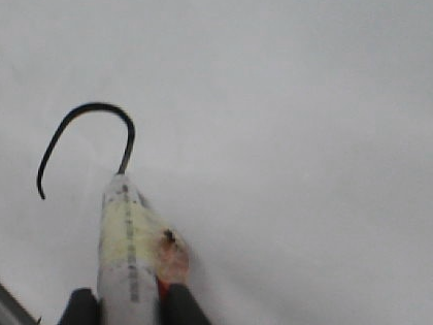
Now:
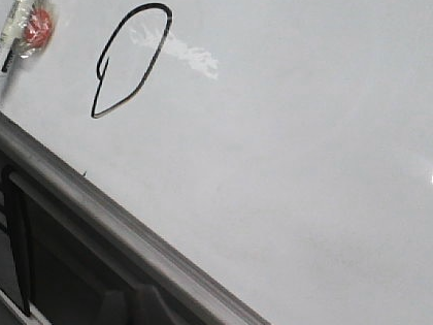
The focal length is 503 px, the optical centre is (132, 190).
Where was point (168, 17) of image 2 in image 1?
[128, 127]
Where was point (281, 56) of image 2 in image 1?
[315, 235]
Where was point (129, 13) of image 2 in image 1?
[71, 109]
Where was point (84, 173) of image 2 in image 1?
[39, 319]
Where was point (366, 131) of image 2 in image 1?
out of view
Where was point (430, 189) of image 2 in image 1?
out of view
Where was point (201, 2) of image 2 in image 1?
[177, 114]
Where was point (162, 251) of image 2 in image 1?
out of view
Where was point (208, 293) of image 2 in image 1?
out of view
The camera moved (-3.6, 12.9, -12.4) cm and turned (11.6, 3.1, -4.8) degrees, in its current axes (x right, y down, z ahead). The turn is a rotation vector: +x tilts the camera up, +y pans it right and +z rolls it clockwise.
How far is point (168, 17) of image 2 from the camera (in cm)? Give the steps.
In image 1: (128, 127)
Lens distortion: small
Corrected for the turn = (128, 127) rotated by (-11.6, -3.1, 4.8) degrees = (102, 228)
Disparity in y = 228 − 17 = 211 px
Pixels from centre = 228 − 190 = 38 px
Depth = (focal length × move down − pixels from centre × move ahead) ÷ disparity = (503 × 12.9 − 38 × (-12.4)) ÷ 211 = (6488.7 − (-471.2)) ÷ 211 = 6959.9 ÷ 211 = 33.0 cm
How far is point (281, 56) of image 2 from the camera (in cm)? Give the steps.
In image 1: (315, 235)
Lens distortion: small
Corrected for the turn = (315, 235) rotated by (-11.6, -3.1, 4.8) degrees = (283, 354)
Disparity in y = 354 − 56 = 298 px
Pixels from centre = 354 − 190 = 164 px
Depth = (focal length × move down − pixels from centre × move ahead) ÷ disparity = (503 × 12.9 − 164 × (-12.4)) ÷ 298 = (6488.7 − (-2033.6)) ÷ 298 = 8522.3 ÷ 298 = 28.6 cm
